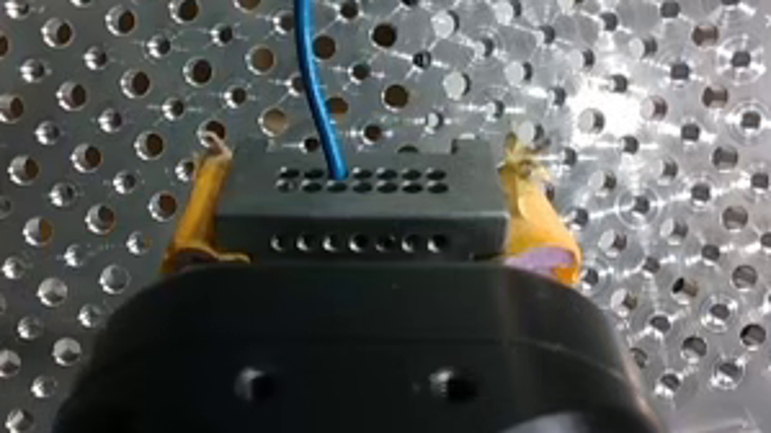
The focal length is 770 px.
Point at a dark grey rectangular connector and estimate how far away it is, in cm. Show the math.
Location: (416, 207)
Edge pixels: (220, 201), (504, 201)
Span in the image = 504 − 220 = 284 px
Physical span ≈ 4.2 cm
Distance = focal length × physical span / span in the image = 770 × 4.2 / 284 = 11.4 cm
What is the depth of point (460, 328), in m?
0.078
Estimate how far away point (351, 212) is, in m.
0.110
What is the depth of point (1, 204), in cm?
24.9
